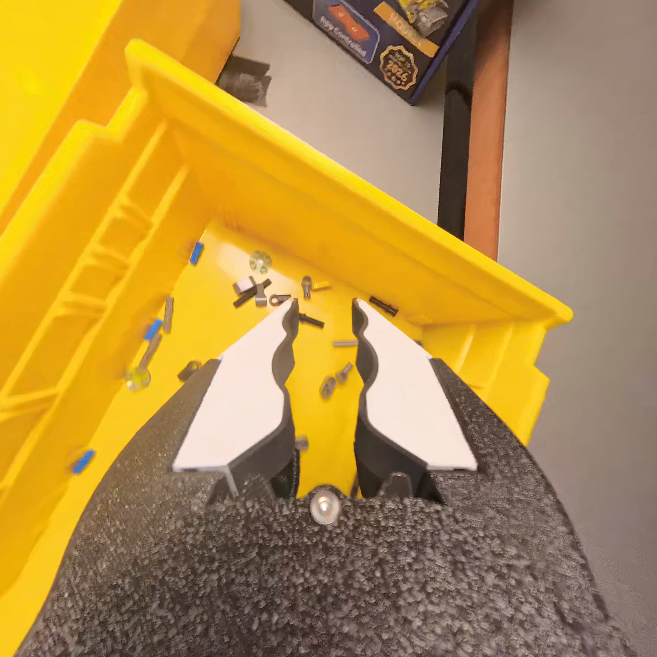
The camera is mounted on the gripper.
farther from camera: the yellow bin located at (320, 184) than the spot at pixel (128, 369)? no
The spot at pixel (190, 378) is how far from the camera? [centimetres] 8.5 centimetres
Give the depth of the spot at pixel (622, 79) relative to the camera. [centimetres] 19.3 centimetres
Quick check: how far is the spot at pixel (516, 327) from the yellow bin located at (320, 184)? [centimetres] 12.7 centimetres
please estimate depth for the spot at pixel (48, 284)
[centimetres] 10.5 centimetres
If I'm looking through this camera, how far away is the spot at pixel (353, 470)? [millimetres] 212 millimetres
